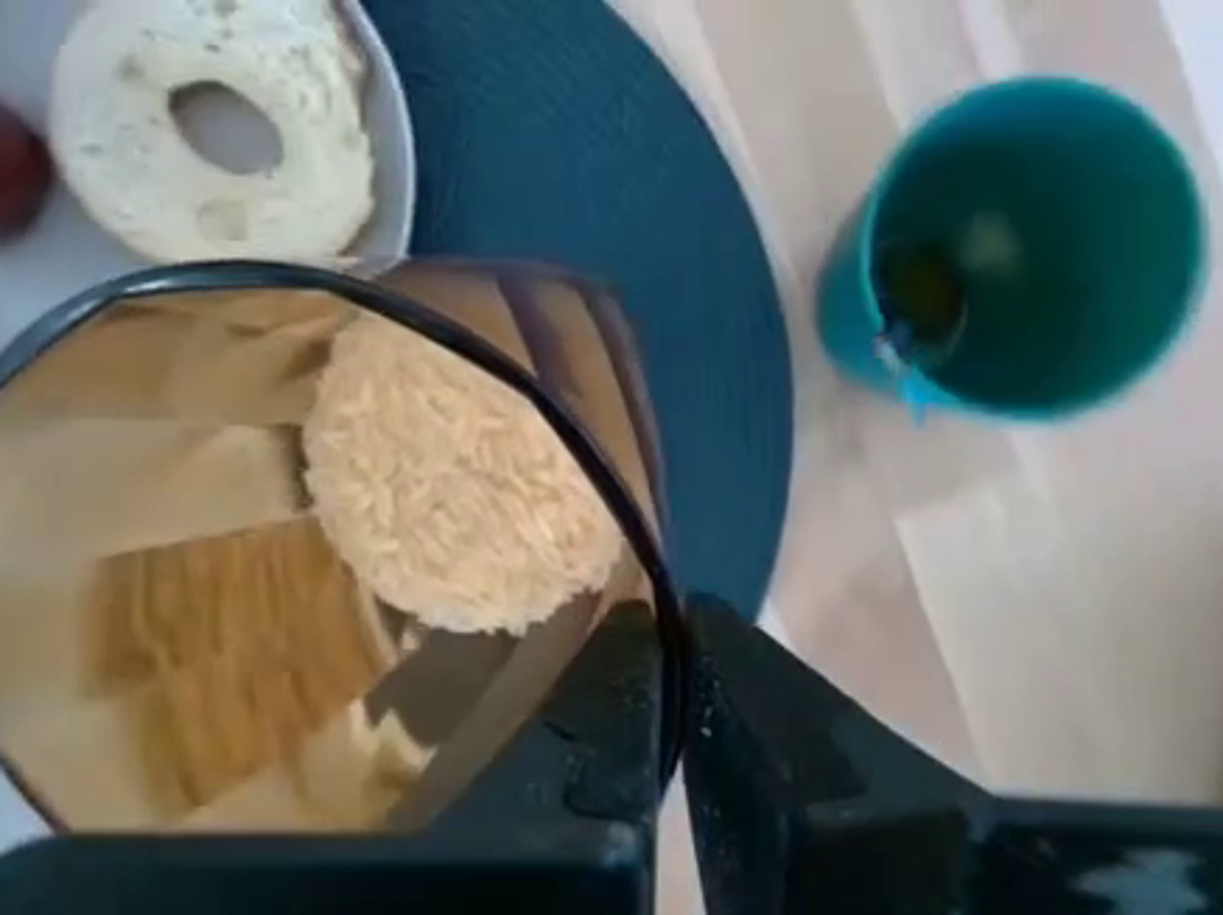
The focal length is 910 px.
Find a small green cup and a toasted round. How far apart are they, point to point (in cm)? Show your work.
Small green cup: at (1036, 191), depth ≈ 24.3 cm
Toasted round: at (183, 208), depth ≈ 29.6 cm
Gap in the image plane ≈ 25.2 cm
Depth gap = 29.6 - 24.3 = 5.3 cm
Total distance = √(gap in the image plane² + depth gap²) = √(25.2² + 5.3²) = 25.8 cm
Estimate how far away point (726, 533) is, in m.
0.315
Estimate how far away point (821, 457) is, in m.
0.314
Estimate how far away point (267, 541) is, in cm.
15.9
